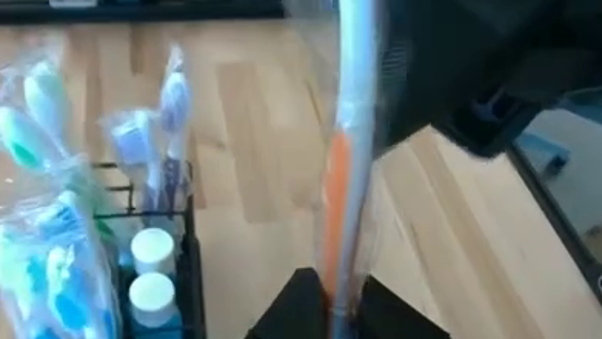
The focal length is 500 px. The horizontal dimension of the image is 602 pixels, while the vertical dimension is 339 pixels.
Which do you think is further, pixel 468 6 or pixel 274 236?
pixel 274 236

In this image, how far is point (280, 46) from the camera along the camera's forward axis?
57.7cm

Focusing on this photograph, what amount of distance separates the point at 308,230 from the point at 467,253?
13.4 centimetres

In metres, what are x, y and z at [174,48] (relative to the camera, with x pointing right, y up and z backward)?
(-0.138, 0.131, -0.550)

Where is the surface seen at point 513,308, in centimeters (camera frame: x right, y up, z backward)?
(16.5, -10.9, -38.4)

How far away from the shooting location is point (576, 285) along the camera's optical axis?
1.333 ft

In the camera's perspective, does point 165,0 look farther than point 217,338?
Yes

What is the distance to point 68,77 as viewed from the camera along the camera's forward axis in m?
0.498

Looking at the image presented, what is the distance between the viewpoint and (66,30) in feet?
1.795

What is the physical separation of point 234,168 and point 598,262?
1.049ft

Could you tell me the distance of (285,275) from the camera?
1.253 ft

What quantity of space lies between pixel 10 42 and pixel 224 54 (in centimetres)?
22.3

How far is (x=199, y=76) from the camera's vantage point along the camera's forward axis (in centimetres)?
52.7

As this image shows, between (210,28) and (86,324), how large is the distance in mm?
453

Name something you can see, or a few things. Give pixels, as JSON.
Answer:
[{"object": "orange handle", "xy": [342, 110]}]

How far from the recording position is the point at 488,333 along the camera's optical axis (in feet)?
1.205

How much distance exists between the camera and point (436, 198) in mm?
452

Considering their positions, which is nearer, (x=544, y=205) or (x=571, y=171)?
(x=544, y=205)
